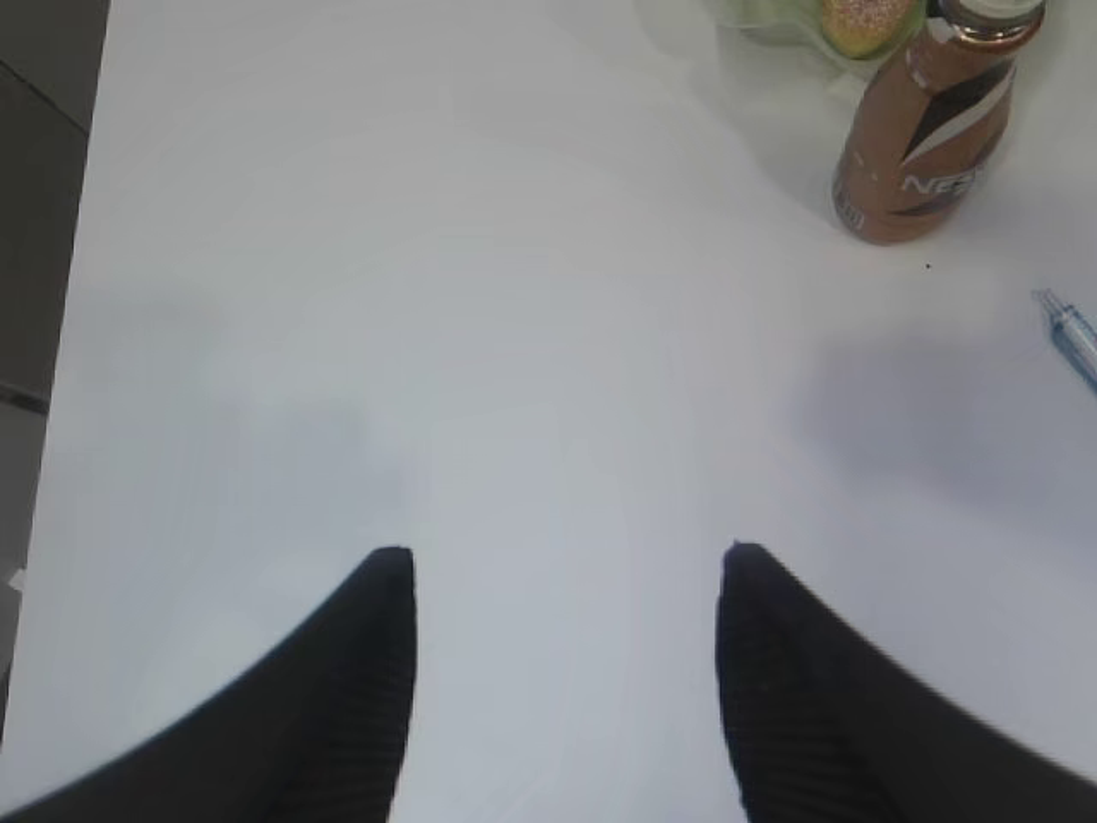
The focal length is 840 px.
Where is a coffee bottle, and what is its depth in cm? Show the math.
Pixel: (931, 120)
Edges: (867, 89), (1001, 137)
Span in the image = sqrt((1001 - 867)^2 + (137 - 89)^2) = 142 px
True span: about 5.4 cm
Depth = focal length * true span / span in the image = 840 * 5.4 / 142 = 31.9 cm
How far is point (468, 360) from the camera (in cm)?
42.2
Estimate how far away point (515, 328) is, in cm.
42.4
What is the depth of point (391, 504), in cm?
40.6
